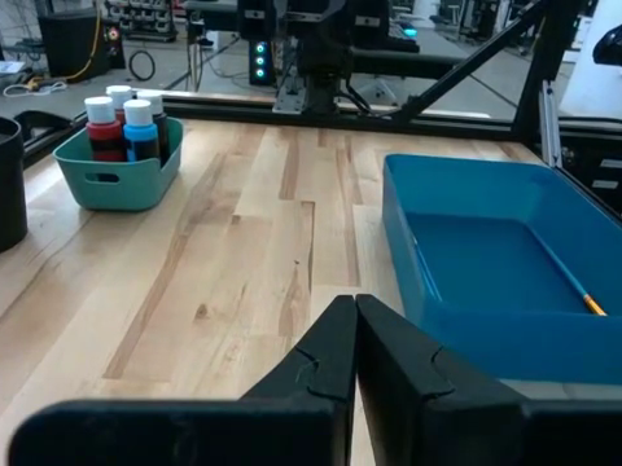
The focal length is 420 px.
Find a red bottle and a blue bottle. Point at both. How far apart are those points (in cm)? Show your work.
Red bottle: pixel (104, 130), depth ~ 44.2 cm
Blue bottle: pixel (139, 128), depth ~ 44.0 cm
Offset across the image ~ 3.8 cm
Depth offset = 44.2 - 44.0 = 0.2 cm
Total distance = sqrt(offset across the image**2 + depth offset**2) = sqrt(3.8**2 + 0.2**2) = 3.8 cm
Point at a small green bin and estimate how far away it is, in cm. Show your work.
Position in the image: (113, 187)
Edges: (65, 176), (178, 161)
Size in pixels = sqrt((178 - 65)**2 + (176 - 161)**2) = 114 px
Physical size ~ 12.5 cm
Distance from the camera = focal length * physical size / size in pixels = 420 * 12.5 / 114 = 46.1 cm
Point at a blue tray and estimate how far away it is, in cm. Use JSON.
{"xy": [473, 212], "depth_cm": 48.3}
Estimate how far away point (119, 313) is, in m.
0.316
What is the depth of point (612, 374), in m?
0.283
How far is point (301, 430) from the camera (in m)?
0.035
